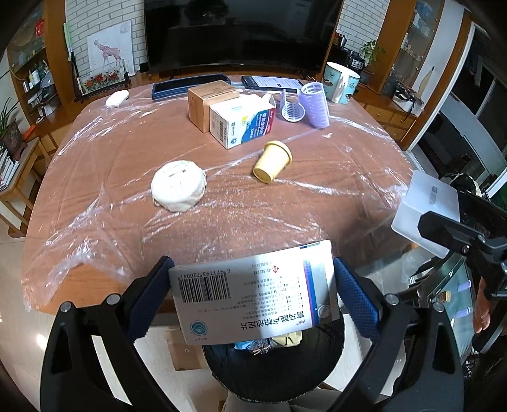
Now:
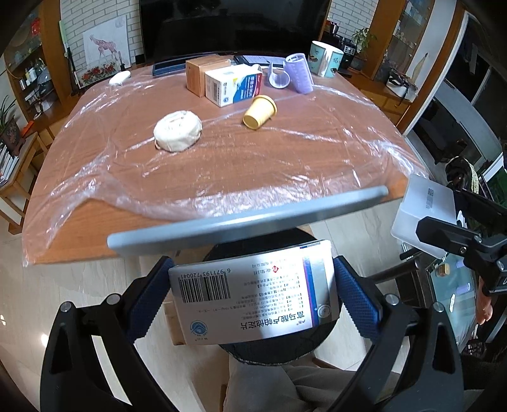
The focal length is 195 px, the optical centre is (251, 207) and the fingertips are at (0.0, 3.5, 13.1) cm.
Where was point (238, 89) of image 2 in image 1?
[248, 128]
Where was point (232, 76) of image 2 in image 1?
[241, 113]
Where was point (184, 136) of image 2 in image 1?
[186, 198]
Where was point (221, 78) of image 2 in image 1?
[229, 117]
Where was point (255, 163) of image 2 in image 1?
[267, 230]
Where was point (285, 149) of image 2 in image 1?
[299, 209]
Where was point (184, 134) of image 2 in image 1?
[186, 196]
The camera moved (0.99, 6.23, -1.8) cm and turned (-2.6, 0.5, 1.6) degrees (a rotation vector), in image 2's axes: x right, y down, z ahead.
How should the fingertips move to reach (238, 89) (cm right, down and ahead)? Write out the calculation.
Match in image 1: (248, 128)
Lens distortion: too large to triangulate
Depth ≈ 25.1 cm
Right of the camera ≈ -1.9 cm
Down from the camera ≈ -17.4 cm
Offset = (right, down, depth) − fingertips = (-1.9, -17.4, 25.1) − (0.0, 3.5, 13.1) = (-1.9, -20.9, 12.0) cm
Would the fingertips close on that exact spot? no
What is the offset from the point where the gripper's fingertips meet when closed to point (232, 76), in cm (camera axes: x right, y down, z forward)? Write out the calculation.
Match in image 1: (241, 113)
Lens distortion: too large to triangulate
Depth ≈ 23.2 cm
Right of the camera ≈ -2.8 cm
Down from the camera ≈ -18.6 cm
Offset = (right, down, depth) − fingertips = (-2.8, -18.6, 23.2) − (0.0, 3.5, 13.1) = (-2.8, -22.1, 10.1) cm
Would the fingertips close on that exact spot? no
